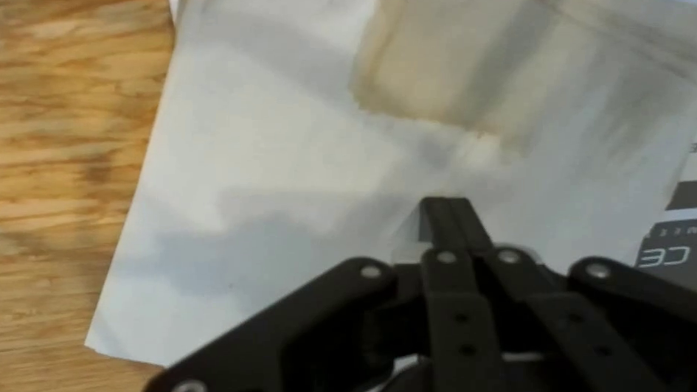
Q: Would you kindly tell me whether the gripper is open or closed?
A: It looks closed.
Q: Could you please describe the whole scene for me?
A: A white, paper-like sheet with a beige patch near the top lies on a wooden surface. A black gripper with silver screws reaches in from the bottom, and shadows fall across the sheet. At the right edge, part of a dark grey and white printed item can be seen.
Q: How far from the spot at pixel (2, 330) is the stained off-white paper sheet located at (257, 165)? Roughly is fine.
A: 4 inches.
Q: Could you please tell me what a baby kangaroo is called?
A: A joey.
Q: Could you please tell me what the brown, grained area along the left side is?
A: It is a wooden surface.
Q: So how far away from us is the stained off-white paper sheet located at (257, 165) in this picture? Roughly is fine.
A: 6 inches.
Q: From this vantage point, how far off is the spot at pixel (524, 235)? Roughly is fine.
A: 8 inches.
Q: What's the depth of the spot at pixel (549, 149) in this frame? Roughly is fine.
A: 7 inches.
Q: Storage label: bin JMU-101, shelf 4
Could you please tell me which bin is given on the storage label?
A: The bin is JMU-101.
